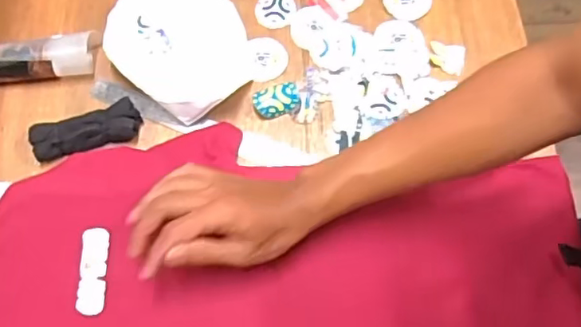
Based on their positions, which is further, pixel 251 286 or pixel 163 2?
pixel 163 2

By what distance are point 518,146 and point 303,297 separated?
242mm

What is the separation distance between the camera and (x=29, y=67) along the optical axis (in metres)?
0.676

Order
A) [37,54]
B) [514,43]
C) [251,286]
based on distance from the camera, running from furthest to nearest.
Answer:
[514,43] → [37,54] → [251,286]

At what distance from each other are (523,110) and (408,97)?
29.3cm

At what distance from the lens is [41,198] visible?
0.540 metres

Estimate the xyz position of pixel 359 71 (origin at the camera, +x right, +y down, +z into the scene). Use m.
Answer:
(0.089, -0.120, 0.717)

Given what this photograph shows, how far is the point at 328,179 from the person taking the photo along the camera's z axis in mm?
498

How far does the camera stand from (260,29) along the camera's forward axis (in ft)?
2.412

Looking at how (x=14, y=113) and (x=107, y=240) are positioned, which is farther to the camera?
(x=14, y=113)

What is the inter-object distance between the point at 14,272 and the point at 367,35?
492mm

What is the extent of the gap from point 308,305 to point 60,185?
0.274 m

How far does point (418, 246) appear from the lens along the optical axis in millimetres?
557

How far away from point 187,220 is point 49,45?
346mm

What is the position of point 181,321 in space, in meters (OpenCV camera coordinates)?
(-0.102, 0.146, 0.536)

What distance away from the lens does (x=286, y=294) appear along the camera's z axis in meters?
0.545

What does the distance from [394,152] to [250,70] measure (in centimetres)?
29.8

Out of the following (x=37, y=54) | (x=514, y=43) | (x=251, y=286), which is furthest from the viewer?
(x=514, y=43)

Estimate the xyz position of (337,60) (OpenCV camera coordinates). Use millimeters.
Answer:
(61, -135, 721)

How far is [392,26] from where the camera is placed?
0.745 meters

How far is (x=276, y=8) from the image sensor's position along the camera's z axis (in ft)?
2.444

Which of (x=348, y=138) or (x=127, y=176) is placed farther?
(x=348, y=138)

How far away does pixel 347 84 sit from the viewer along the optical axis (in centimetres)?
71.5
